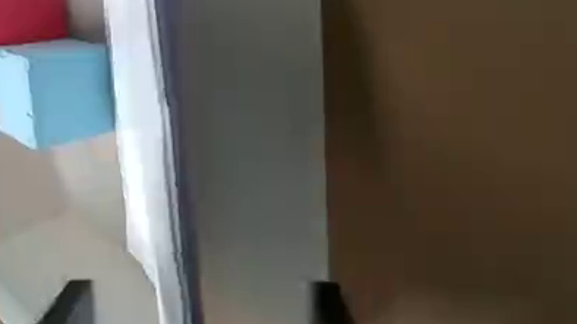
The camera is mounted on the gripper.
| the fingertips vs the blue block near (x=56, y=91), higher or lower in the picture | lower |
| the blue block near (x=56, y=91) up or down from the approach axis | up |
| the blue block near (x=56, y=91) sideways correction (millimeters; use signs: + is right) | -107 |
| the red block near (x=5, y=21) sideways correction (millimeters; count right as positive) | -153 |
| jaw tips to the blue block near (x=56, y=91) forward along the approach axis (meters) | 0.21 |
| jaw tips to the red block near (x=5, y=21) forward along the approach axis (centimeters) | 24 |
